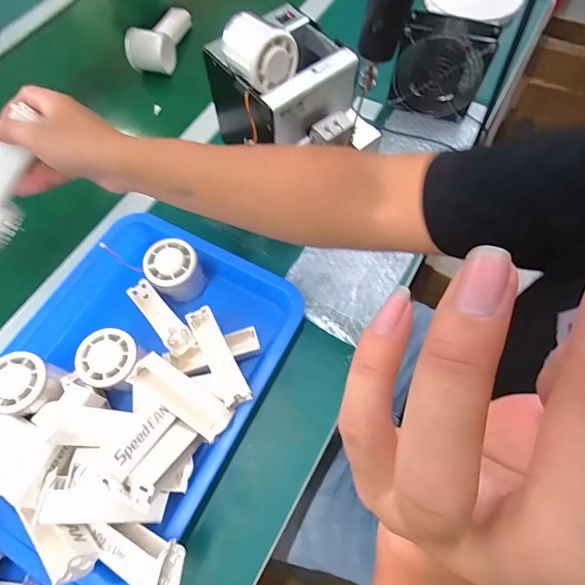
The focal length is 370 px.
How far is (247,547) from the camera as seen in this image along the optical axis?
355 millimetres

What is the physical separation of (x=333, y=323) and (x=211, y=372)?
0.500ft

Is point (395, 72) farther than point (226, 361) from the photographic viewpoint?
Yes

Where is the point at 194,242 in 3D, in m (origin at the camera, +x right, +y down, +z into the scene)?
(-0.118, -0.060, 0.442)

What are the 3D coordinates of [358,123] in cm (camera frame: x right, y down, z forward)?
(8.0, -20.5, 44.3)

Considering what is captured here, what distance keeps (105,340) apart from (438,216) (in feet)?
1.081

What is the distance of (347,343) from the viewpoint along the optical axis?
424mm

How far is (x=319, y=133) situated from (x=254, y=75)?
0.302ft

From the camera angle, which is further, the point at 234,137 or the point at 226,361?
the point at 234,137

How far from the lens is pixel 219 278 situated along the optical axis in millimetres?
452

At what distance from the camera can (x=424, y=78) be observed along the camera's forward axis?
50.8cm

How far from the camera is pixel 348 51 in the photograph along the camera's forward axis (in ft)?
1.304

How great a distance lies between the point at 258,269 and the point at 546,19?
699mm

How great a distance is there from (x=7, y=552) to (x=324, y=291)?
1.275 ft

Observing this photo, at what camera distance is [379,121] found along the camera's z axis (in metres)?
0.534

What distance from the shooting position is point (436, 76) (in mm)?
499

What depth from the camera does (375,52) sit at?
307 mm

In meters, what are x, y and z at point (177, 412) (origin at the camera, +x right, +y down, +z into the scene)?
(-0.110, 0.115, 0.348)

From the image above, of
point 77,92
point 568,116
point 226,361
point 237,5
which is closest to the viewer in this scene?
point 226,361

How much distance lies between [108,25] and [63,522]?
156.9 cm

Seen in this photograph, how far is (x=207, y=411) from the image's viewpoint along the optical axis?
13.60 inches

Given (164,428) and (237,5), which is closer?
(164,428)

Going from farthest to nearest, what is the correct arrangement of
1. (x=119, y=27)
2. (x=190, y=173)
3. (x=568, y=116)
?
(x=119, y=27) > (x=568, y=116) > (x=190, y=173)
